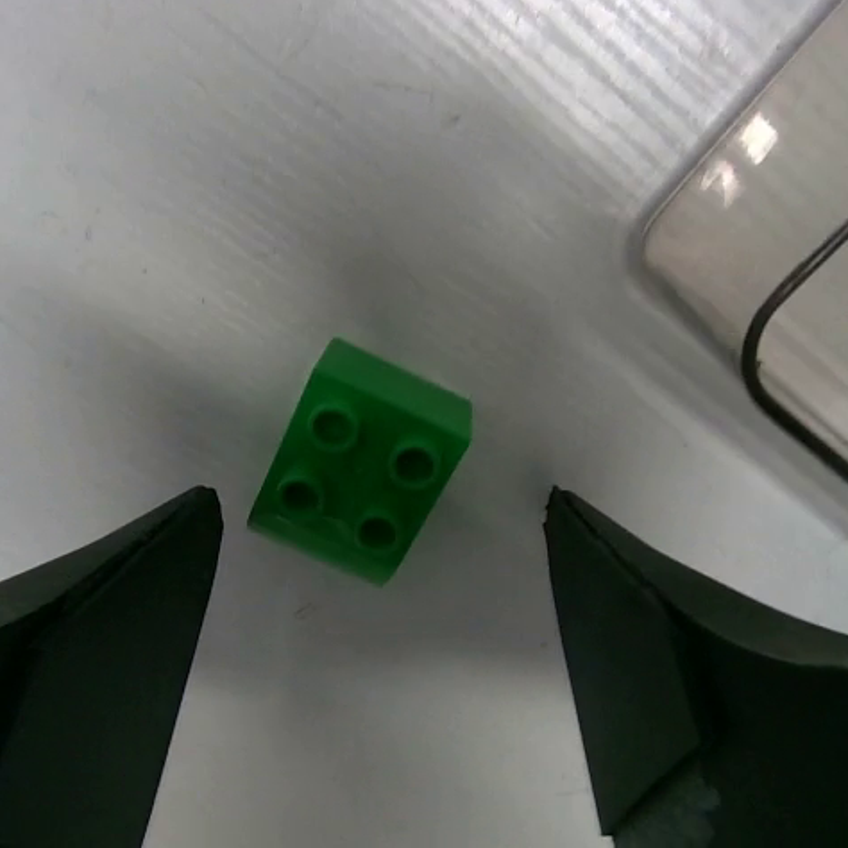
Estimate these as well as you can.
the small green studded plastic brick physical width	0.03 m.
camera depth of the small green studded plastic brick	0.13 m.
